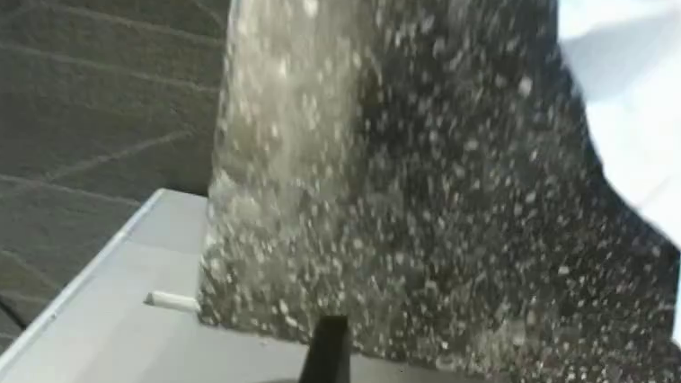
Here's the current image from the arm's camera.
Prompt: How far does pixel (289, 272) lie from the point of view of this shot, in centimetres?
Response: 24.5 cm.

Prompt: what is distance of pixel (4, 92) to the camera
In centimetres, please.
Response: 117.6 cm.

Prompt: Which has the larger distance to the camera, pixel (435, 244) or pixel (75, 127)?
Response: Pixel (75, 127).

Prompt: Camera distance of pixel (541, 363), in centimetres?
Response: 25.0 cm.

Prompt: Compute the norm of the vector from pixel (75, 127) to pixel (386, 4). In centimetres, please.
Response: 108.3 cm.

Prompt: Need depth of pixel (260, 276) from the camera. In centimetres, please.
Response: 24.6 cm.

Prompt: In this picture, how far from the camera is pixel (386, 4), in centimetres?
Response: 20.8 cm.

